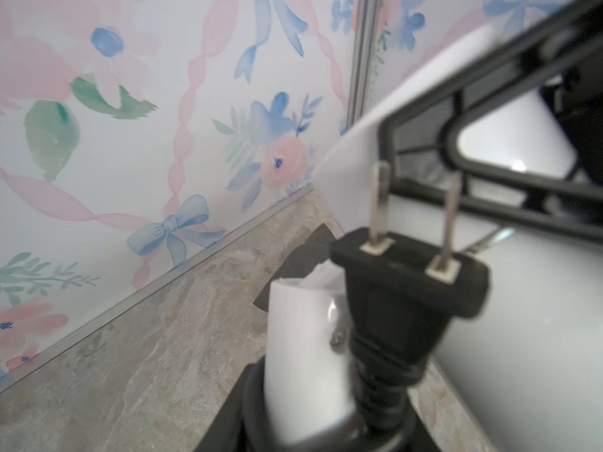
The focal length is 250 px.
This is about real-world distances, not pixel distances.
How far off is the point at (116, 119) from the point at (28, 426)?
Answer: 389 millimeters
How far off is the point at (215, 169) from whoever took this picture?
Answer: 483 millimeters
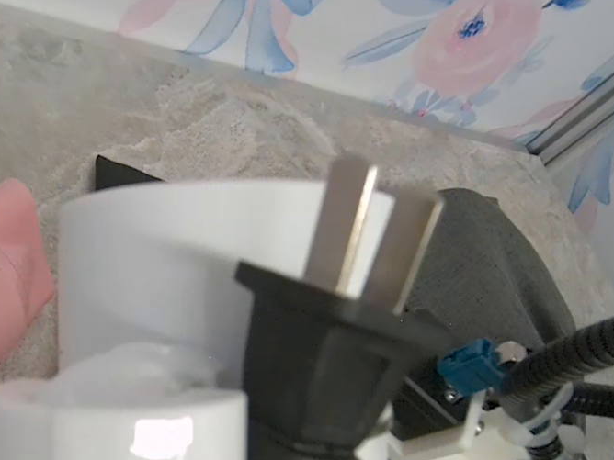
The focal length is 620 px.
How far off is the point at (449, 172) from the point at (12, 137)?
Answer: 473 millimeters
How far off is the point at (507, 308) from whoever took this picture?
Answer: 504 millimeters
